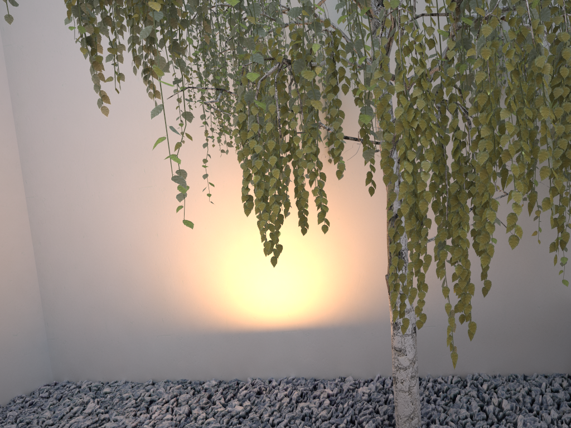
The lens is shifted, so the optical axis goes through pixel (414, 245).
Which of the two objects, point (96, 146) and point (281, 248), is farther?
point (96, 146)

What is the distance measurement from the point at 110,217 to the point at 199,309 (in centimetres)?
76

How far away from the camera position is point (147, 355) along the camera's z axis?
9.24 feet

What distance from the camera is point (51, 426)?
2.35m

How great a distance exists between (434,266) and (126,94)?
78.6 inches

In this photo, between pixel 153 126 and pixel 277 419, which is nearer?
pixel 277 419

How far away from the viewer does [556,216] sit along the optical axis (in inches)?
93.0

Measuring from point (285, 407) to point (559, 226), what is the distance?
1.79 m

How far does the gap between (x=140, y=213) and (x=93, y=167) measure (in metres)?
0.39

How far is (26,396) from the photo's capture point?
272cm

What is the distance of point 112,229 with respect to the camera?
2751 mm

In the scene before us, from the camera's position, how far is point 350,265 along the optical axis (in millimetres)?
2556

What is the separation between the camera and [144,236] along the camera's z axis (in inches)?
107

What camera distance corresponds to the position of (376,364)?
2.60m

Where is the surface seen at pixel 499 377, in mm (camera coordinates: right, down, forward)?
(440, 689, 2447)

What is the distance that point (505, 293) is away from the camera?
245 cm

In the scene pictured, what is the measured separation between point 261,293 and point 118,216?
38.5 inches

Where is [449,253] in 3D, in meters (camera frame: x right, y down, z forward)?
(0.17, 0.04, 2.47)

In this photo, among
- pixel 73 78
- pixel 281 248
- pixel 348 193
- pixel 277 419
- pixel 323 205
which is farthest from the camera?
pixel 73 78

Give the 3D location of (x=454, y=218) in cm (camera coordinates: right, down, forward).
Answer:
(7, -5, 92)

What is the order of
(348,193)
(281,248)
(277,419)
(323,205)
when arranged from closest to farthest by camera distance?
1. (323,205)
2. (281,248)
3. (277,419)
4. (348,193)

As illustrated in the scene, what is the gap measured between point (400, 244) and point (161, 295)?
223 cm

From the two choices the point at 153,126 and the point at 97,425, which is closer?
the point at 97,425
